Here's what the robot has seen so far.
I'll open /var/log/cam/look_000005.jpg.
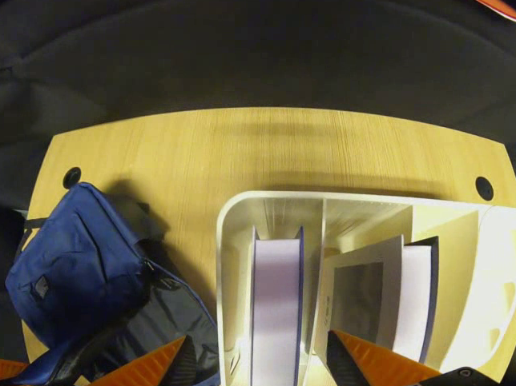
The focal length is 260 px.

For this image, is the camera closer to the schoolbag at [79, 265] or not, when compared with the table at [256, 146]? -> Yes.
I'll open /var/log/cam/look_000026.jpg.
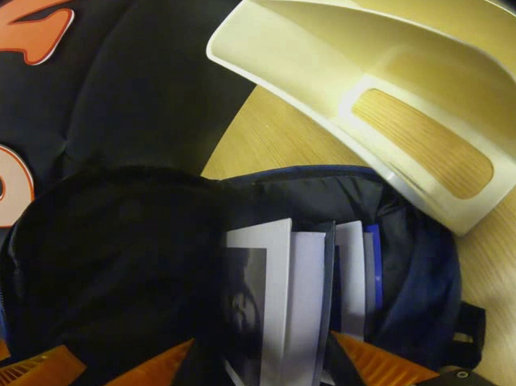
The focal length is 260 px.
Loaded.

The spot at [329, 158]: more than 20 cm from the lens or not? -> Yes.
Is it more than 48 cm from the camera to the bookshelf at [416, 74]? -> No.
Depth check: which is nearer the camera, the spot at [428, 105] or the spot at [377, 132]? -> spot at [428, 105]
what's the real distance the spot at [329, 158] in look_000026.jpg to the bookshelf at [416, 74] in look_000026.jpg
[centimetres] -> 16.2
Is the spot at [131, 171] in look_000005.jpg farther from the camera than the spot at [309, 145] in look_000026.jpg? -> Yes.
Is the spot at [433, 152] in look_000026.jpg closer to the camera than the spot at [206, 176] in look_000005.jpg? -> Yes.
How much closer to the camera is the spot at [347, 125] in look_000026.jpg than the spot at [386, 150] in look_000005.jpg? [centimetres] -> 15.1
